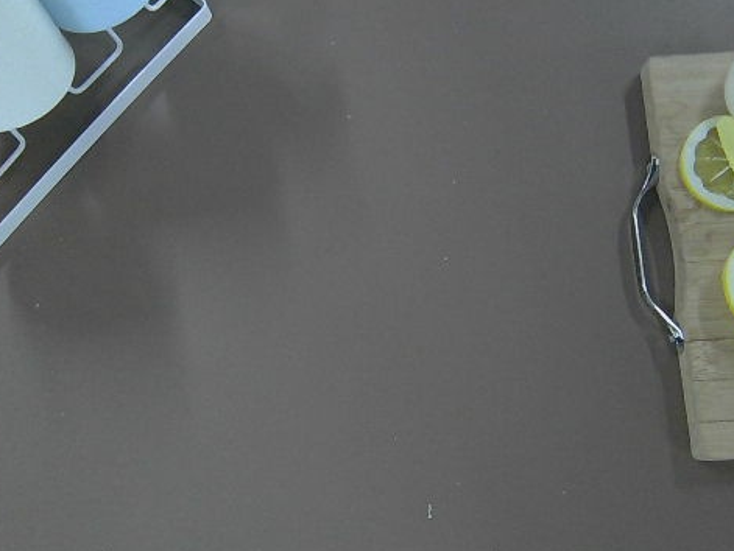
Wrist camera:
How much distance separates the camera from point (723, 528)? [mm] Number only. 387
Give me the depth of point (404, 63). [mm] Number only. 461
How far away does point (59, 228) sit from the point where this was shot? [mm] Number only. 450
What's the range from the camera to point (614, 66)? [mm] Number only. 452
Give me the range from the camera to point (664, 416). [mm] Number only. 402
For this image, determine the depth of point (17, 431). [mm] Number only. 422
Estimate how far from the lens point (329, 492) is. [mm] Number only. 404
